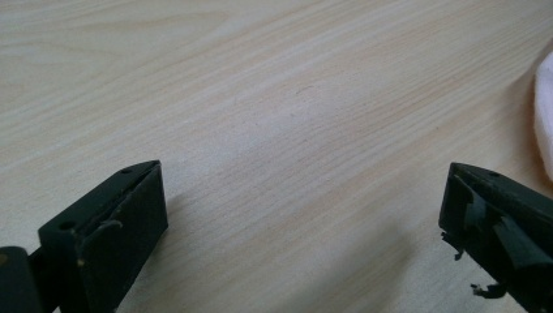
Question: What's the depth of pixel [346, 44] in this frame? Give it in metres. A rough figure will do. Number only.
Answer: 0.15

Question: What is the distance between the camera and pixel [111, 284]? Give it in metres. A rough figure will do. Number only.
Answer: 0.06

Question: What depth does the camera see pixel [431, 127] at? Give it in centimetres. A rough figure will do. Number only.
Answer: 13

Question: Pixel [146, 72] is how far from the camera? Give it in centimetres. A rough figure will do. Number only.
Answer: 13

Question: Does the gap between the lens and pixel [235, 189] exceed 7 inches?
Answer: no

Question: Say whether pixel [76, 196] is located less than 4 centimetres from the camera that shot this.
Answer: no

